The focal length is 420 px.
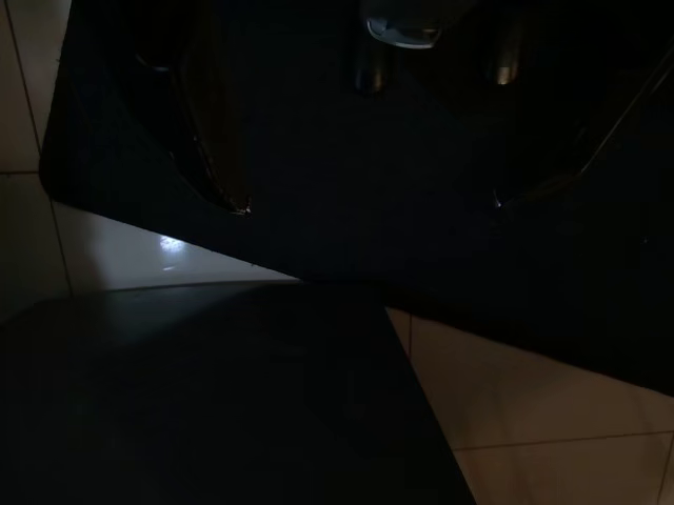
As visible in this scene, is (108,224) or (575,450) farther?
(575,450)

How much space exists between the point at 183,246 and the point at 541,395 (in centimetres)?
76.9

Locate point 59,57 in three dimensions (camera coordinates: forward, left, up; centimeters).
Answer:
(60.5, 40.7, 29.5)

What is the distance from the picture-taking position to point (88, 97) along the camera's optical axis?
623 millimetres

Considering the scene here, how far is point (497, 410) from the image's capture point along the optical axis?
2.880 feet

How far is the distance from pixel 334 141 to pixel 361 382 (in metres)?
0.408

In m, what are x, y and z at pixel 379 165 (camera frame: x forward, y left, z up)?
(0.688, -0.065, 0.155)

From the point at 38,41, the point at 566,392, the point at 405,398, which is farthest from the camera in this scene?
the point at 566,392

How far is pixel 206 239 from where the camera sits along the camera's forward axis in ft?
2.266

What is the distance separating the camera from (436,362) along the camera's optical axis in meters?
0.834

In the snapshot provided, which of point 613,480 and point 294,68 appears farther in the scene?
point 613,480

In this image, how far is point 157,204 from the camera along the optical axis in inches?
26.36

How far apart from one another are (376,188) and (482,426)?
21.99 inches

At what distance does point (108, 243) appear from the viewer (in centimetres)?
67.4

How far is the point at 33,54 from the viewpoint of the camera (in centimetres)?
59.9

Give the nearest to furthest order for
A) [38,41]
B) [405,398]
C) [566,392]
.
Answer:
[405,398] → [38,41] → [566,392]

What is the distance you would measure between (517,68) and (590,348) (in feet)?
1.900

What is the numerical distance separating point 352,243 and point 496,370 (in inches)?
16.20

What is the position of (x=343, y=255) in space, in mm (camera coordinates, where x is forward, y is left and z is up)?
(729, -7, 9)

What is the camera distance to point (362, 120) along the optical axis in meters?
0.663

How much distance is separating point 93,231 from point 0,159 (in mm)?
162

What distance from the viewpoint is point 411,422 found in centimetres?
34.5

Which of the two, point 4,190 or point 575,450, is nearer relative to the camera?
point 4,190
